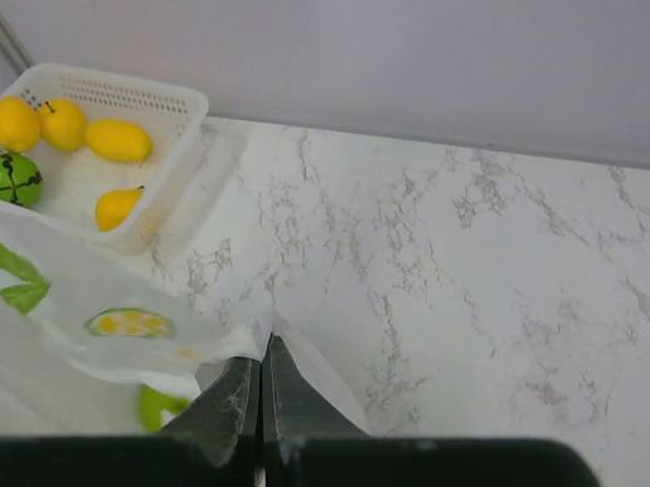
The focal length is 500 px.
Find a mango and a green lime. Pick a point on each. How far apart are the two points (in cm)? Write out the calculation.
Mango: at (120, 139), depth ≈ 74.3 cm
Green lime: at (12, 180), depth ≈ 71.2 cm
Gap across the image ≈ 16.3 cm
Depth gap = 74.3 - 71.2 = 3.1 cm
Total distance = sqrt(gap across the image^2 + depth gap^2) = sqrt(16.3^2 + 3.1^2) = 16.6 cm
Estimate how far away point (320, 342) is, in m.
0.594
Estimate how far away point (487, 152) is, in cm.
68.6
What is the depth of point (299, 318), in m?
0.613
